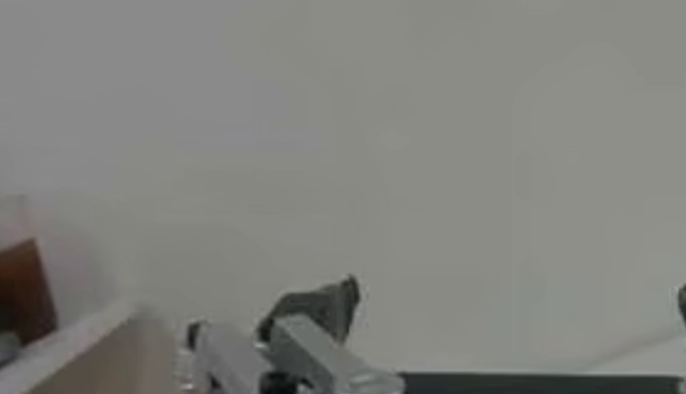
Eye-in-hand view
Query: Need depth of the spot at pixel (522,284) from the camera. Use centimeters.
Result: 71 cm.
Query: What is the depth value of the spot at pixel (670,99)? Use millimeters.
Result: 643 mm.
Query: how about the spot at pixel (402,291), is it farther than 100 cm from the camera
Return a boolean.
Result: False
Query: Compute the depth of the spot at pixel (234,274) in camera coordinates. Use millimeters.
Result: 768 mm.
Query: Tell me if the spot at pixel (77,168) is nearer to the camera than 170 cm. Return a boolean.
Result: True
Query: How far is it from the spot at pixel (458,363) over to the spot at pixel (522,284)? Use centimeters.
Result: 9 cm.
